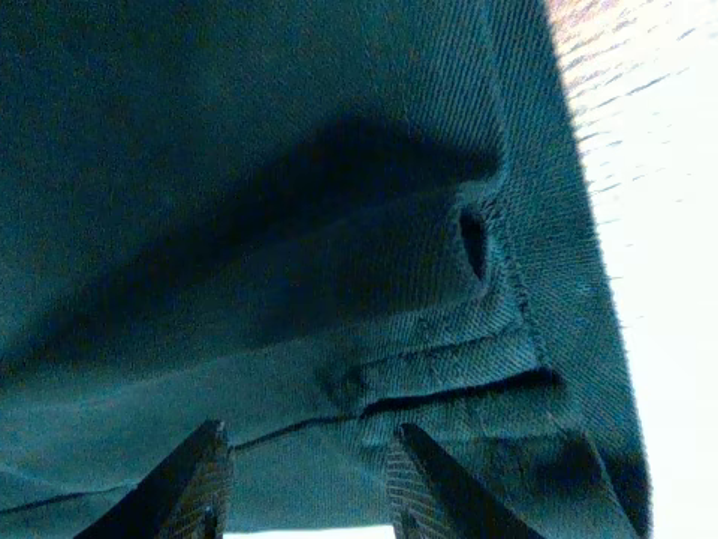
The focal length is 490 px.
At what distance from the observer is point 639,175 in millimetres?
89

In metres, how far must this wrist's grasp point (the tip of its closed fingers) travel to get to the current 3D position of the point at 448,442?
0.038

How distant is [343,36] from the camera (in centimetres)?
8.8

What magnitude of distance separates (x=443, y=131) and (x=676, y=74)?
3.6cm

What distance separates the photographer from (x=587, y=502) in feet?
0.369

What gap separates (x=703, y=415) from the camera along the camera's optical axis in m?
0.105

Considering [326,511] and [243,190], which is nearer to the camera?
[243,190]

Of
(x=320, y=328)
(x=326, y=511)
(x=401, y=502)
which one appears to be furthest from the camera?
(x=326, y=511)

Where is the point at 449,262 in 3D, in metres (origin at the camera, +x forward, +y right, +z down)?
(0.095, 0.017, -0.001)

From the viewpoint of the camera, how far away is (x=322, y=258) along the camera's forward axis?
4.11 inches

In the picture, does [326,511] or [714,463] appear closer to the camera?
[714,463]

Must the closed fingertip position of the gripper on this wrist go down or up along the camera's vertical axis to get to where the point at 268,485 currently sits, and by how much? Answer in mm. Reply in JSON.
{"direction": "down", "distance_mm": 28}

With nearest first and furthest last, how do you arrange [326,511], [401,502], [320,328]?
[401,502], [320,328], [326,511]

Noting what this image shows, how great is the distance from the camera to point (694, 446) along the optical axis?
0.109 meters

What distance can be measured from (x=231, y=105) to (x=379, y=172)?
34 millimetres

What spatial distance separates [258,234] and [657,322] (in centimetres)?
8.3

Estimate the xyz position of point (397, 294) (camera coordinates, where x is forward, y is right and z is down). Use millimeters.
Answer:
(99, 7, 5)

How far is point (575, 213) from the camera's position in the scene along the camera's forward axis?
9.4 centimetres

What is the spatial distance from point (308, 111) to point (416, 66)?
0.074 ft

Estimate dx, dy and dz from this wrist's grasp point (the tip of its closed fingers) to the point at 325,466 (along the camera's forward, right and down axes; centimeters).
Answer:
(3.6, 0.1, 1.8)

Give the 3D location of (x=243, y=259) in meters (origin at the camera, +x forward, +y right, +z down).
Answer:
(0.112, -0.027, -0.002)

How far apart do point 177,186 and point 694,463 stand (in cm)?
12.9

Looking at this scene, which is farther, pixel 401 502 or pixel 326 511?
pixel 326 511

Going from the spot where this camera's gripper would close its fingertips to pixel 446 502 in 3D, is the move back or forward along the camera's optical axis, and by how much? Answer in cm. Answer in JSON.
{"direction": "back", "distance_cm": 3.1}

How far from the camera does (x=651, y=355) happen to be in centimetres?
10.2

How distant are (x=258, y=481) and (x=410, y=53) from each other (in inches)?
4.66

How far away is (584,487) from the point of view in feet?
0.368
